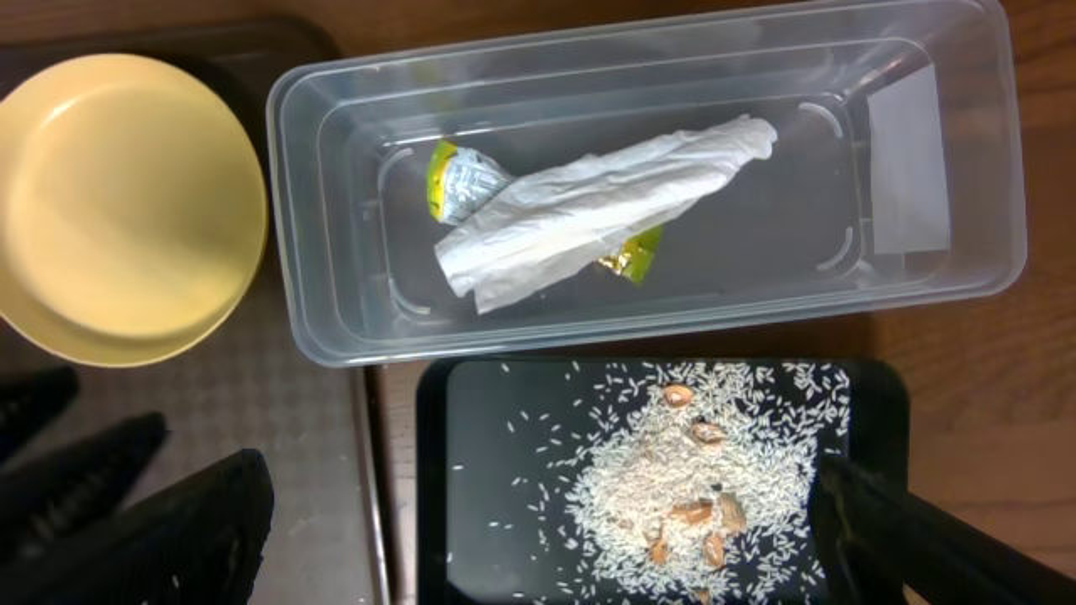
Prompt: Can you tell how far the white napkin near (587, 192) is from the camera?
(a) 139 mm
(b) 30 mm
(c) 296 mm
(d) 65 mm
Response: c

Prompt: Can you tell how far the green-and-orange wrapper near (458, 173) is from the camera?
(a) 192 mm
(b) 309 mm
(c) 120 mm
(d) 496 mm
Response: b

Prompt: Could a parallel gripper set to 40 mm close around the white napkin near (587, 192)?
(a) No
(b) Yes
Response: a

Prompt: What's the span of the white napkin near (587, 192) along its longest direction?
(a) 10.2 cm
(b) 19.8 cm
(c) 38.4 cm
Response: b

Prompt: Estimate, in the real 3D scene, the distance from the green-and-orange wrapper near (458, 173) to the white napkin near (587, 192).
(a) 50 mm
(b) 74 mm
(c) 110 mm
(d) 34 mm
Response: b

